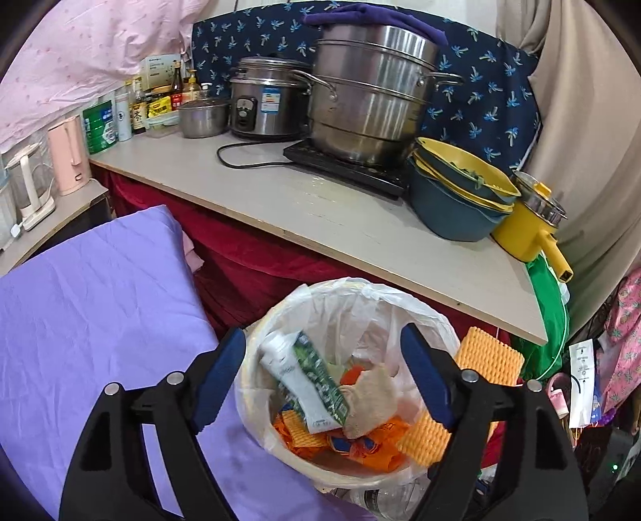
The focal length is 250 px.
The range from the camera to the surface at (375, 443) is 21 cm.
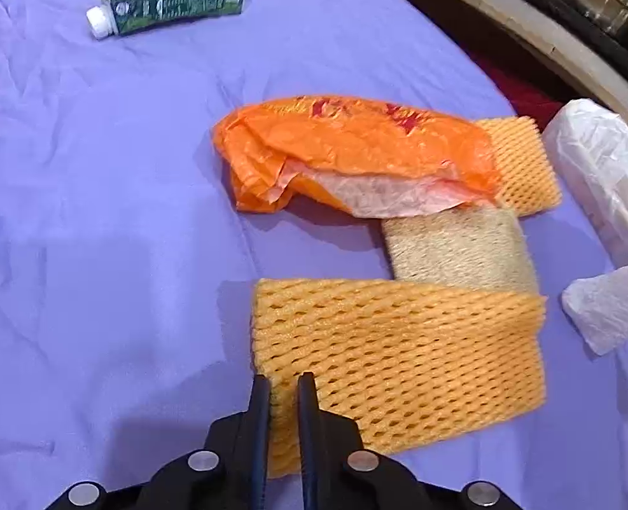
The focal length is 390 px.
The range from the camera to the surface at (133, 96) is 21 cm.
